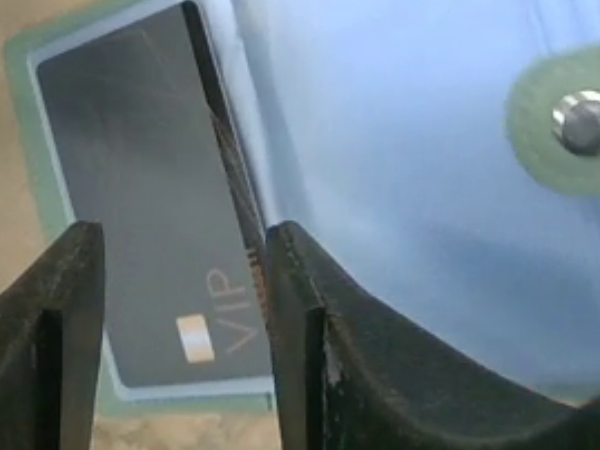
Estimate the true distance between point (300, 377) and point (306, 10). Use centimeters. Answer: Roughly 10 centimetres.
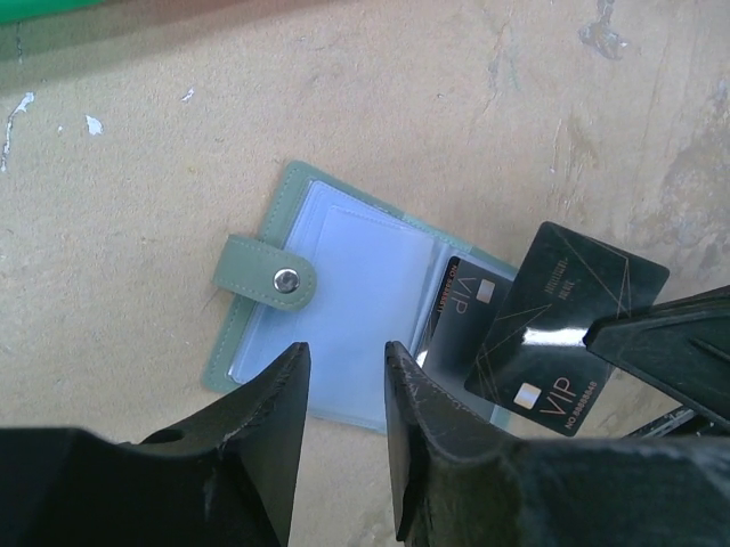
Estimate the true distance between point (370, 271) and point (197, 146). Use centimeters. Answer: Roughly 9 centimetres.
